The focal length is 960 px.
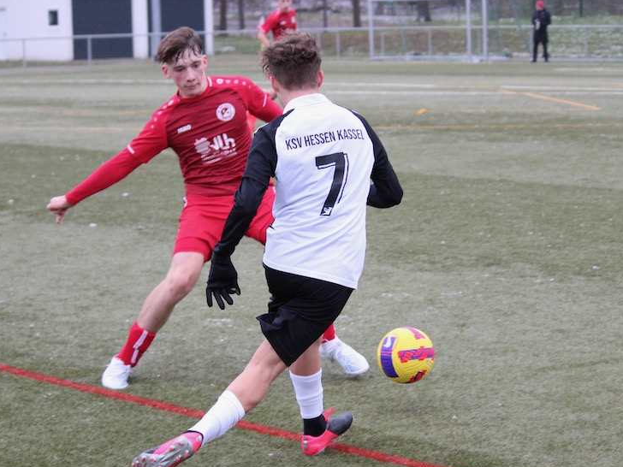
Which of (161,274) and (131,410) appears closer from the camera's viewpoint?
(131,410)

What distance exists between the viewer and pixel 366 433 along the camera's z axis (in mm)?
4406

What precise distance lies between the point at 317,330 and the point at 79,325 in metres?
2.91

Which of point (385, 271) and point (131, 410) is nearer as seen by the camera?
point (131, 410)

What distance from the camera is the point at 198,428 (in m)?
3.73

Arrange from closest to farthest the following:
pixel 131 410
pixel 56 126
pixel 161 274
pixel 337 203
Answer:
pixel 337 203
pixel 131 410
pixel 161 274
pixel 56 126

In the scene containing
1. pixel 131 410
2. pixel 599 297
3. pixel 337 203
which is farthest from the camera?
pixel 599 297

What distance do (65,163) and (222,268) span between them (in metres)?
9.28

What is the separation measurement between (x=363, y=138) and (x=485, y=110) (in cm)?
1298

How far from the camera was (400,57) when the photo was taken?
3521 centimetres

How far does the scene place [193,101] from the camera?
17.4 ft

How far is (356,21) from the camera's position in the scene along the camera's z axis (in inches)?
1856

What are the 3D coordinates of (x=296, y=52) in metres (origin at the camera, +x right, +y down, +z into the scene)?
(-0.06, -0.70, 3.71)

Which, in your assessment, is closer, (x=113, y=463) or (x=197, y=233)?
(x=113, y=463)

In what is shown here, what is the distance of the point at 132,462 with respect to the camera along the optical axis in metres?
4.05

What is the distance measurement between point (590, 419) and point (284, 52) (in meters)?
2.21

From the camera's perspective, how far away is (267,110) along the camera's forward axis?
550 centimetres

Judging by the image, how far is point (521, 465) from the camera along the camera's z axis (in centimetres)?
396

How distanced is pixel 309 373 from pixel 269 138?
41.5 inches

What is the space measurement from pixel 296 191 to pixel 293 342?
1.96 ft

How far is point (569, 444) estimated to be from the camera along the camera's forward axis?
4148mm

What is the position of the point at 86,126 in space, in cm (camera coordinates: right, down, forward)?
(-388, -185, 1657)

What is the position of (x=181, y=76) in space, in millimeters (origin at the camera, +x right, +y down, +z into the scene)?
(-700, -848, 5199)
